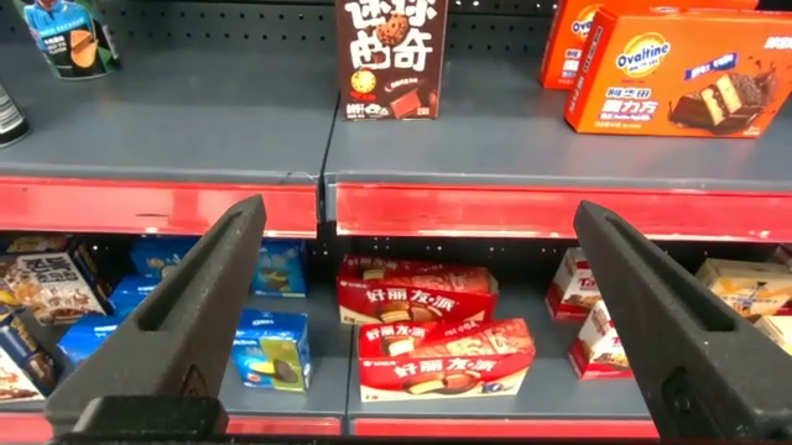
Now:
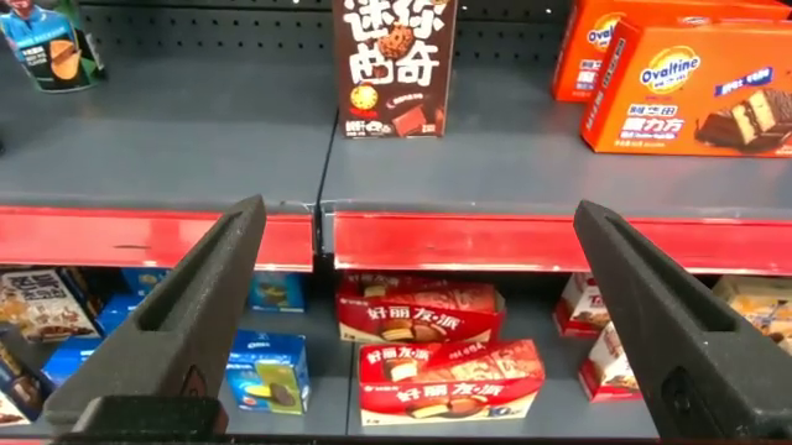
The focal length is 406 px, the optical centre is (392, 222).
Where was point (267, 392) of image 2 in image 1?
[271, 369]
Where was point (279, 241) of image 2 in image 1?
[285, 209]
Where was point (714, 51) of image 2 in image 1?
[683, 37]
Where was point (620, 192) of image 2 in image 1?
[598, 166]
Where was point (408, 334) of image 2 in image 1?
[406, 316]
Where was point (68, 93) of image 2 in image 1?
[85, 80]
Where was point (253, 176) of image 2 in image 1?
[261, 151]
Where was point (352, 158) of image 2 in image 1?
[352, 138]
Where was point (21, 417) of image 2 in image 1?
[36, 392]
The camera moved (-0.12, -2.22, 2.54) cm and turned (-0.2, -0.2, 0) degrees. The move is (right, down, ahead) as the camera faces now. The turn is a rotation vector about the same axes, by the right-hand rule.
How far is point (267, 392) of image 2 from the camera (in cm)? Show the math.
In image 1: (271, 369)
Lens distortion: small
Without the rotation = (271, 369) rotated by (0.2, 0.2, 0) degrees = (273, 367)
Disparity in y = 367 - 392 = -25 px
Pixels from centre = 367 - 222 = 145 px
Depth = (focal length * move down - pixels from centre * move ahead) / disparity = (406 * (-2.22) - 145 * 2.54) / (-25) = (-901.32 - 368.3) / (-25) = -1269.62 / (-25) = 50.8 cm
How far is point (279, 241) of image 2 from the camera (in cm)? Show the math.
In image 1: (285, 209)
Lens distortion: small
Without the rotation = (285, 209) rotated by (0.2, 0.2, 0) degrees = (287, 208)
Disparity in y = 208 - 241 = -33 px
Pixels from centre = 208 - 222 = -14 px
Depth = (focal length * move down - pixels from centre * move ahead) / disparity = (406 * (-2.22) - (-14) * 2.54) / (-33) = (-901.32 - (-35.56)) / (-33) = -865.76 / (-33) = 26.2 cm
